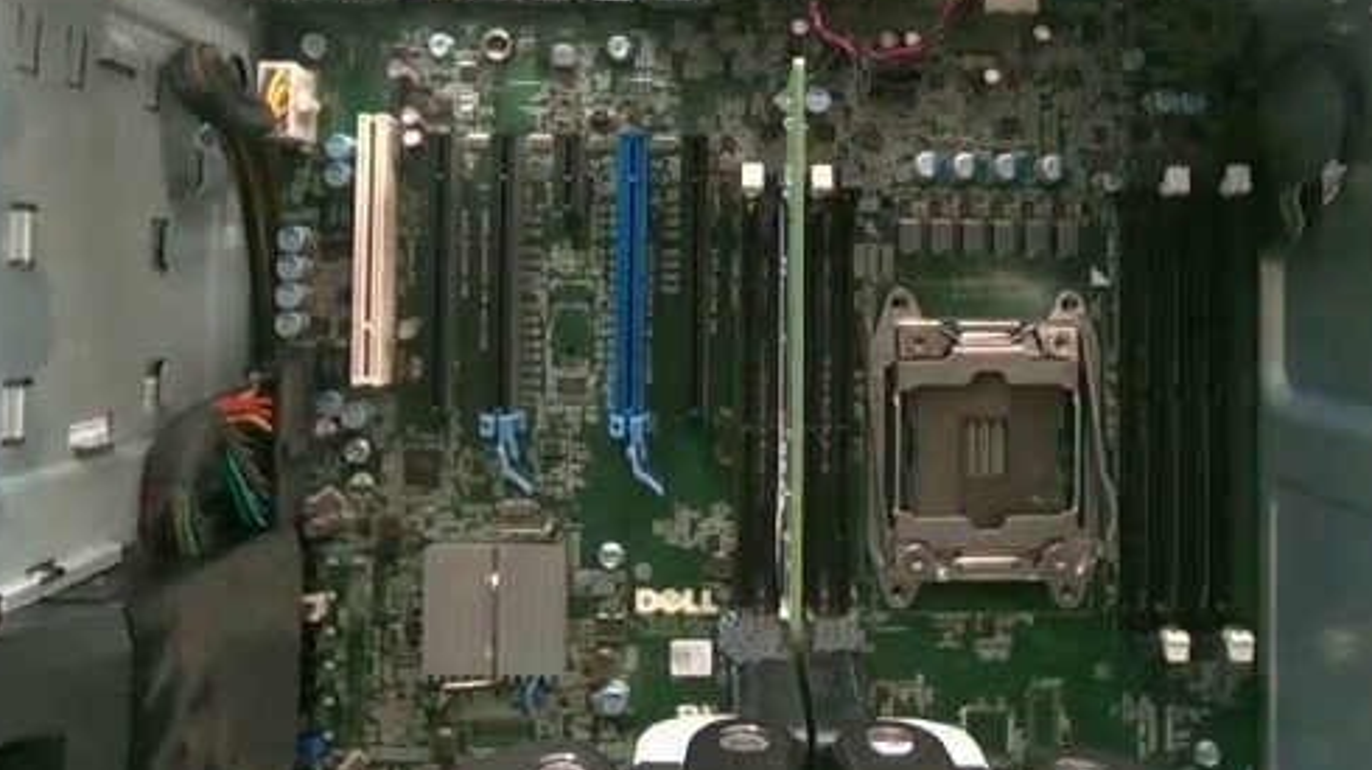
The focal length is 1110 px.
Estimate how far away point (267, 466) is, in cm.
33.2
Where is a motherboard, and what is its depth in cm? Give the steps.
Location: (726, 312)
Edges: (320, 397), (1218, 365)
Size in pixels = sqrt((1218 - 320)^2 + (397 - 365)^2) = 899 px
Actual size ≈ 29.2 cm
Depth = focal length * actual size / size in pixels = 1110 * 29.2 / 899 = 36.1 cm
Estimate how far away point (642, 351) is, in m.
0.352
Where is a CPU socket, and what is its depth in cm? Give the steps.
Location: (987, 407)
Edges: (989, 320), (989, 581)
Size in pixels = 581 - 320 = 261 px
Actual size ≈ 8.4 cm
Depth = focal length * actual size / size in pixels = 1110 * 8.4 / 261 = 35.7 cm
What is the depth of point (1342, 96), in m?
0.314
